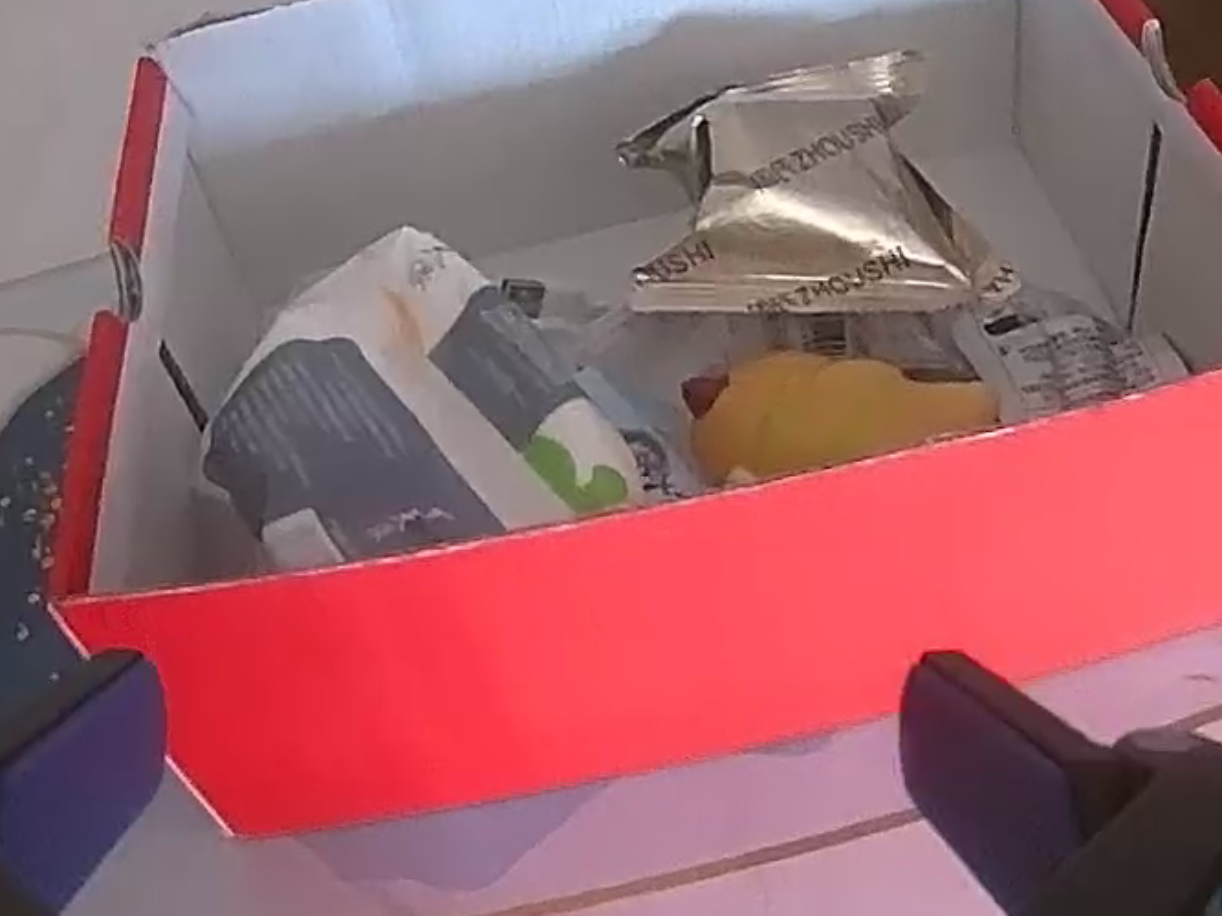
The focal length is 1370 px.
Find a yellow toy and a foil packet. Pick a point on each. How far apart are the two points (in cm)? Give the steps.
Yellow toy: at (827, 413), depth: about 30.9 cm
Foil packet: at (808, 202), depth: about 33.6 cm
Offset across the image: about 5.1 cm
Depth offset = 33.6 - 30.9 = 2.7 cm
Distance = sqrt(offset across the image^2 + depth offset^2) = sqrt(5.1^2 + 2.7^2) = 5.8 cm
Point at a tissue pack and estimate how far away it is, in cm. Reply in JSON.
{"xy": [387, 413], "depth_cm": 32.7}
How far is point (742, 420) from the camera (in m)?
0.321
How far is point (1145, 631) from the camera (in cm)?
31.0
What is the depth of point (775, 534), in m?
0.253
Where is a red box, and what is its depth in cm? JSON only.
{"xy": [717, 623], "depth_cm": 27.5}
